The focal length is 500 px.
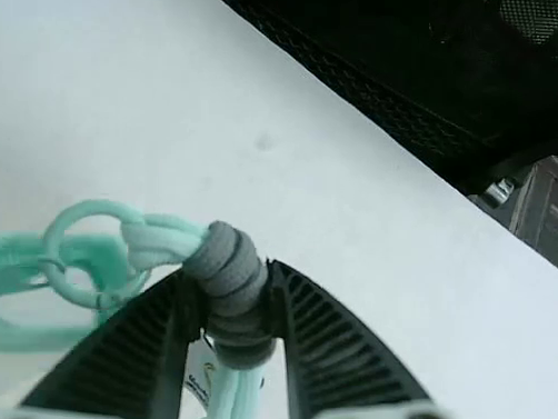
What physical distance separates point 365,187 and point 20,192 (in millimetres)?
261

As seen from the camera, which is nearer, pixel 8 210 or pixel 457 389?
pixel 8 210

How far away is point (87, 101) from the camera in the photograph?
36.3cm

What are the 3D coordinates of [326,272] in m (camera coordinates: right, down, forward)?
(0.035, 0.047, 0.376)

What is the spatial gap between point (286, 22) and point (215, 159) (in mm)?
317

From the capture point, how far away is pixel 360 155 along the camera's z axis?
43.8cm

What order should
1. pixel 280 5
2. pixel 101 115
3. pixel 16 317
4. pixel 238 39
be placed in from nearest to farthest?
pixel 16 317, pixel 101 115, pixel 238 39, pixel 280 5

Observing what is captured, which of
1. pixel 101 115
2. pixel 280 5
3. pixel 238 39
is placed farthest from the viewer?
pixel 280 5

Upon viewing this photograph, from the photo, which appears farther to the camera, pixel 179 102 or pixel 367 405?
pixel 179 102

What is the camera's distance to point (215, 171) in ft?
1.239

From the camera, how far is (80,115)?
1.169 feet

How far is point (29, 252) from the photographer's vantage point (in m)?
0.148

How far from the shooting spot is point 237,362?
13.6 centimetres

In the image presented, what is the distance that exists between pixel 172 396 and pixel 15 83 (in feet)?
1.061

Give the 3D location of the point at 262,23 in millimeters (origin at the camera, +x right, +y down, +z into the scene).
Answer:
(-20, -235, 628)

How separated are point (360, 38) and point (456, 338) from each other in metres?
0.359

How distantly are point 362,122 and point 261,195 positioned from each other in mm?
133

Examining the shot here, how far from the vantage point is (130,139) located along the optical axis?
0.363m

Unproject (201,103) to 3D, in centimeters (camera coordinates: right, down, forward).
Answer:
(-6.2, -8.5, 39.9)

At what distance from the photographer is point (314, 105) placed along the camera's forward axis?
442 millimetres

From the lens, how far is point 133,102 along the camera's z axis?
1.237 ft

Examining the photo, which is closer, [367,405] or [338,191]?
[367,405]

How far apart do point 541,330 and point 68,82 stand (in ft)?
1.390
